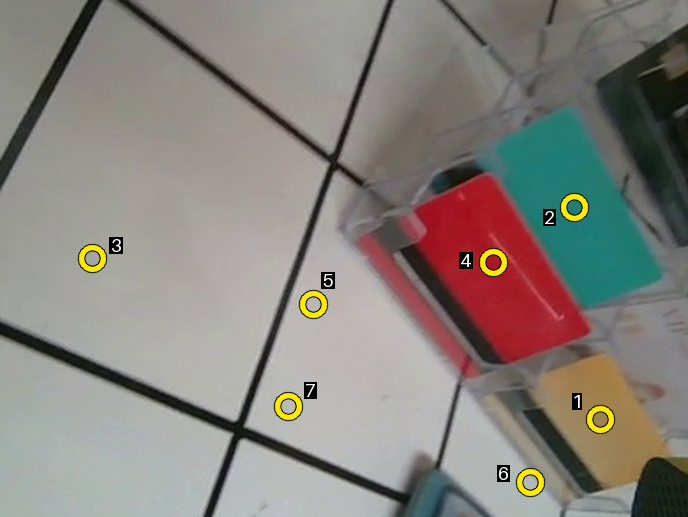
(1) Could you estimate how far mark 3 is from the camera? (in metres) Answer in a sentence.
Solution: Mark 3 sits about 0.189 m away.
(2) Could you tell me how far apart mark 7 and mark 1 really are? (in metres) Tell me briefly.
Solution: Around 0.146 m, point to point.
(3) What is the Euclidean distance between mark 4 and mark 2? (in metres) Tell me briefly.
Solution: Somewhere around 0.034 m.
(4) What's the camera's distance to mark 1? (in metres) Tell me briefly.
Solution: Around 0.305 m.
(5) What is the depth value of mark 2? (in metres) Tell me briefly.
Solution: 0.253 m, roughly.
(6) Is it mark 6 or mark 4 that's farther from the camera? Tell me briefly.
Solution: Probably mark 6.
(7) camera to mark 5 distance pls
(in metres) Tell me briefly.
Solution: 0.245 m, roughly.
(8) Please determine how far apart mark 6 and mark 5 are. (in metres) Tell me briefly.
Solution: Straight line: 0.156 m.
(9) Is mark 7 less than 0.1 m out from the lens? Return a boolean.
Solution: False
